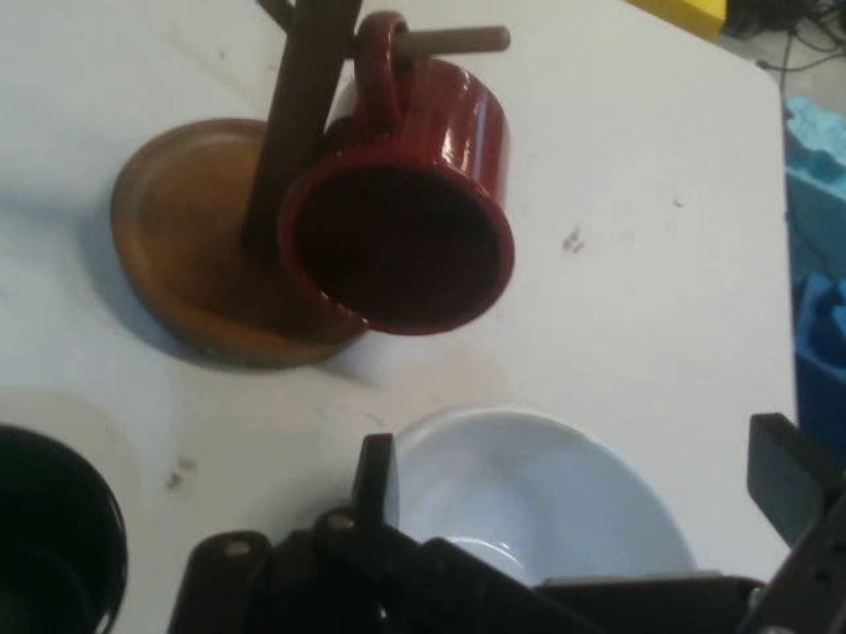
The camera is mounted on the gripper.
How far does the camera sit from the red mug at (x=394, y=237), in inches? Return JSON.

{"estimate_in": 15.4}

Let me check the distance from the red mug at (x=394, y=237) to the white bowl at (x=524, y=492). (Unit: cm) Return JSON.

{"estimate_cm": 13.6}

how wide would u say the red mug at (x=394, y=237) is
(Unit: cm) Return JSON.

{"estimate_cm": 8.2}

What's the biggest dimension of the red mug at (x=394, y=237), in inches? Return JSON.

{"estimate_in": 4.7}

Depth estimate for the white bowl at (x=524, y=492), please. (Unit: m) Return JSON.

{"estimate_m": 0.350}

